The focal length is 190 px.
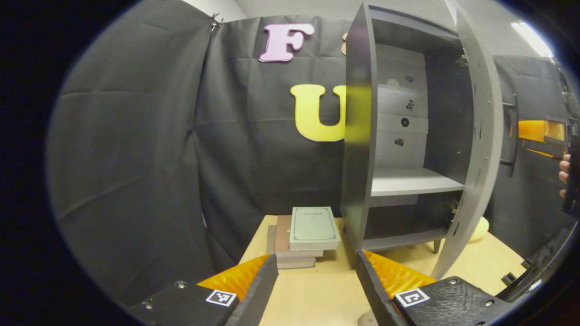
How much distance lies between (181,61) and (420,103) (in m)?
1.221

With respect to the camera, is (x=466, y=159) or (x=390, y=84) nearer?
(x=466, y=159)

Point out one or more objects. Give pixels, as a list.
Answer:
- door (475,144)

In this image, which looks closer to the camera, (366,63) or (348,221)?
(366,63)

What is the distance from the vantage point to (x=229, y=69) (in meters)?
0.873

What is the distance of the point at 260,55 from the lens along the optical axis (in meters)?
0.867

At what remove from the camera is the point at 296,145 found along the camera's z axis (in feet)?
3.007

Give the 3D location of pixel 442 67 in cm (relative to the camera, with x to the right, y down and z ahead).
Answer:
(60.9, -46.6, 45.4)

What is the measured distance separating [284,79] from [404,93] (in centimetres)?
60.3

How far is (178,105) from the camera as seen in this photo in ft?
2.491

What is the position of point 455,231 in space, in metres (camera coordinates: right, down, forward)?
(0.549, 0.272, 0.384)

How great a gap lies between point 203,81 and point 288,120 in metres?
0.579

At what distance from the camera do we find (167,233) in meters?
0.655

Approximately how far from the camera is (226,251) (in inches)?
41.28

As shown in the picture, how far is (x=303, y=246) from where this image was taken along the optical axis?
57.3 centimetres

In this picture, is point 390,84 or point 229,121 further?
point 229,121

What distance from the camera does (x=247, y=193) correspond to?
985 millimetres

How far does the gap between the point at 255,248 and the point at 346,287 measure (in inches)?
16.33
